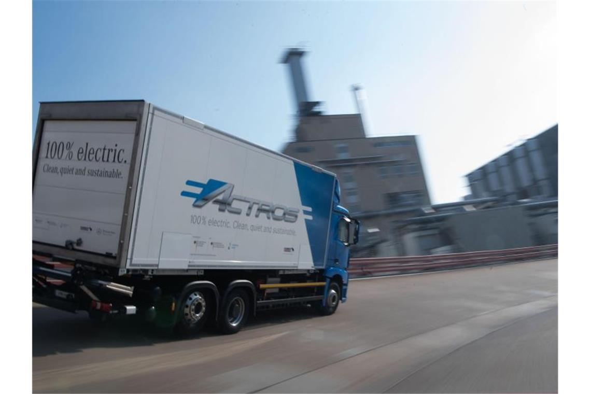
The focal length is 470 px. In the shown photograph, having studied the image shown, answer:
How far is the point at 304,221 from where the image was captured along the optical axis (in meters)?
10.3

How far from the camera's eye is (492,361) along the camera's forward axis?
6.54 metres

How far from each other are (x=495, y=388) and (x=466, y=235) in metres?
27.4

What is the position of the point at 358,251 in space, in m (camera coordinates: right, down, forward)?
(4.08, 3.54, 30.52)

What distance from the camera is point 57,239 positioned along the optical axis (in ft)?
23.2

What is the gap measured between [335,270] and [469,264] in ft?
45.7

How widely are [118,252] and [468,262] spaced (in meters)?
20.5

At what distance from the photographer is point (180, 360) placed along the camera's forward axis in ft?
20.7

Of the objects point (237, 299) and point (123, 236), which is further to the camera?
point (237, 299)

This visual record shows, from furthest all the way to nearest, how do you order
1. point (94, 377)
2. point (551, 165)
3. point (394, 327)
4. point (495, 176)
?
point (495, 176) → point (551, 165) → point (394, 327) → point (94, 377)

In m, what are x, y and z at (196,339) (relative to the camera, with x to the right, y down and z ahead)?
(-1.62, 2.33, 7.68)

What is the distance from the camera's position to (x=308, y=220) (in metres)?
10.4

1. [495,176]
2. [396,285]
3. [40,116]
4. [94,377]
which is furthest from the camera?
[495,176]

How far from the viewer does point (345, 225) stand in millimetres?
12156

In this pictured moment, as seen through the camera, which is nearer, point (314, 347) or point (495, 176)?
point (314, 347)

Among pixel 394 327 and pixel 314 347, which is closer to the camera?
pixel 314 347

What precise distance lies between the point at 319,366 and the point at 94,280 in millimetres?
3350

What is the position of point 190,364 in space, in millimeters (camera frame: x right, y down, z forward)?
(-1361, 2164, 6078)

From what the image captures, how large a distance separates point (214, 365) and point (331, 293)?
5.76m

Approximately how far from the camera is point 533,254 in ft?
83.5

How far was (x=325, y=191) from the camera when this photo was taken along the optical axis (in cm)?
1109

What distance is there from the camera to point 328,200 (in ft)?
36.8

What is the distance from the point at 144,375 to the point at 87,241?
2282 millimetres
